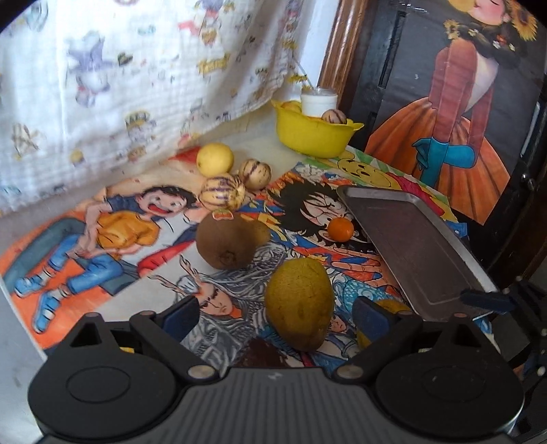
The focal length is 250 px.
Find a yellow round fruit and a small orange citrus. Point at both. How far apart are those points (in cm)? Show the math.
Yellow round fruit: at (214, 159), depth ~ 35.5 cm
Small orange citrus: at (339, 229), depth ~ 30.9 cm
Offset in the image plane ~ 20.1 cm
Depth offset = 35.5 - 30.9 = 4.6 cm
Distance = sqrt(offset in the image plane**2 + depth offset**2) = sqrt(20.1**2 + 4.6**2) = 20.6 cm
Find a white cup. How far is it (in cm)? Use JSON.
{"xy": [319, 101], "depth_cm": 48.0}
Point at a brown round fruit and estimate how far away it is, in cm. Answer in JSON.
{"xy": [225, 243], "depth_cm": 21.0}
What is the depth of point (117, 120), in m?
0.20
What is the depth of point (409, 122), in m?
0.75
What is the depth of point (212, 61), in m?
0.28
